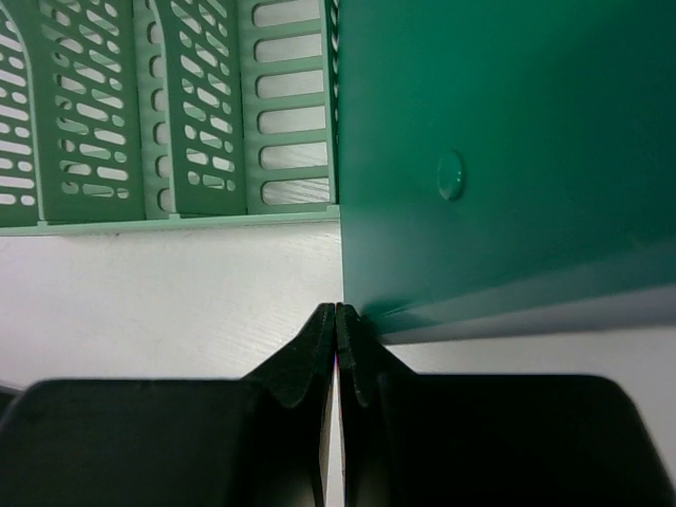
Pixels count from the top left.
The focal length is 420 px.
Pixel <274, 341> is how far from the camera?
around 289 mm

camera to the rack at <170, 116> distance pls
around 203 mm

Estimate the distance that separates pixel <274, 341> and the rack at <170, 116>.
around 160 mm

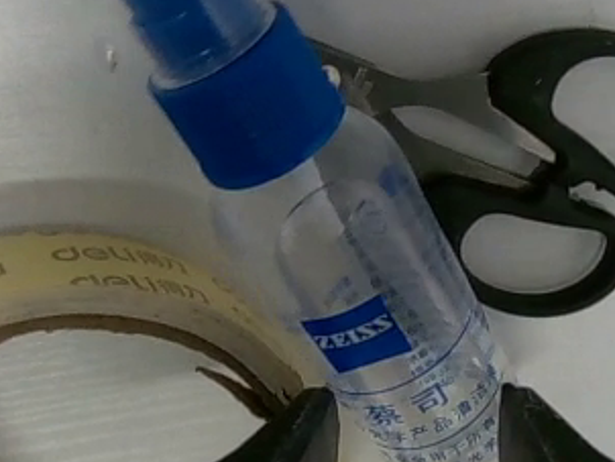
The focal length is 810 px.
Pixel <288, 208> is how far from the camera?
around 118 mm

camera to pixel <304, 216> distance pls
around 118 mm

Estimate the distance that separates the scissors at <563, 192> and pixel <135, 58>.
around 80 mm

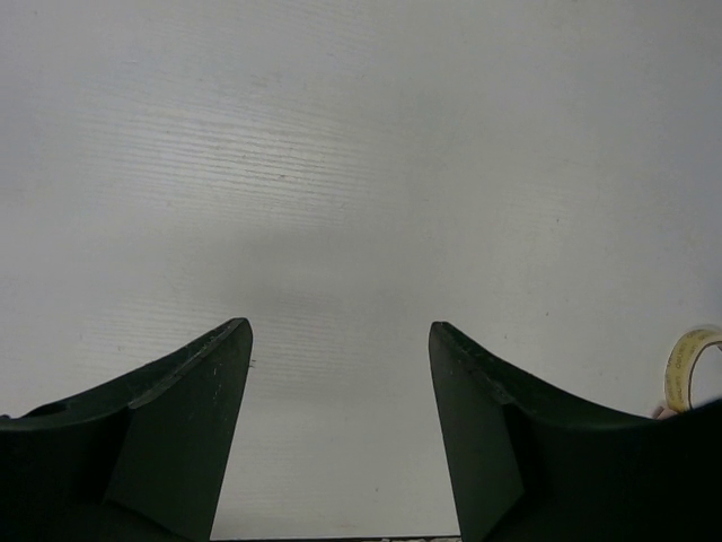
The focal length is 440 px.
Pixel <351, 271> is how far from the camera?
around 311 mm

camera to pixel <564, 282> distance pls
around 347 mm

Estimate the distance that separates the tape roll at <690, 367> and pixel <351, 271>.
around 303 mm

